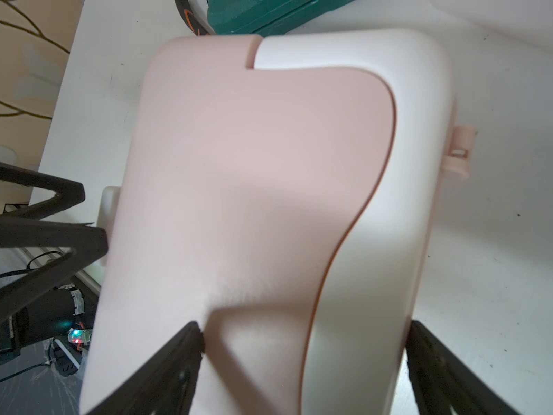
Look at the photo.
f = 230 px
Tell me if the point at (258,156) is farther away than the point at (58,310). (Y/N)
N
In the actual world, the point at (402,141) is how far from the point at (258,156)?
approx 5.1 centimeters
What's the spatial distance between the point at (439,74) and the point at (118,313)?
It comes to 16.6 centimeters.
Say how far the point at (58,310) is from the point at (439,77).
Around 50.4 centimeters, point to point.
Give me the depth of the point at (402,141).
Roughly 6.9 centimeters from the viewpoint.
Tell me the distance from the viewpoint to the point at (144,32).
38.4 centimeters or so.
